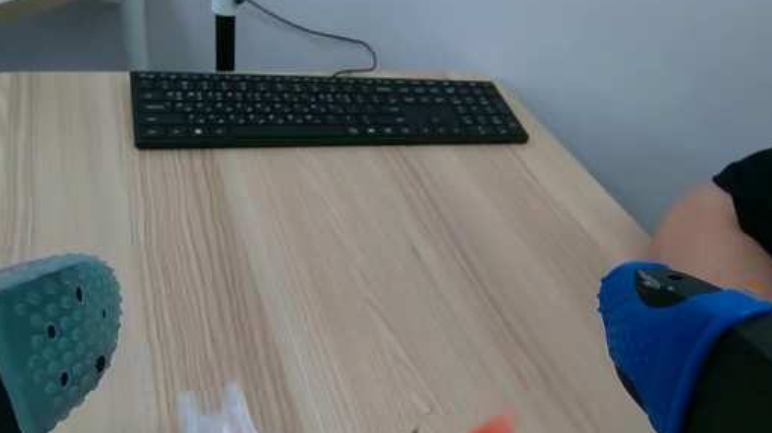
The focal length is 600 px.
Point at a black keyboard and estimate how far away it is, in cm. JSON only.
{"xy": [182, 109], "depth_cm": 56.6}
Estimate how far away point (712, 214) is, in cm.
51.0
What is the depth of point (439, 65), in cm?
80.8
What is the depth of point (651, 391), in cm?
9.9
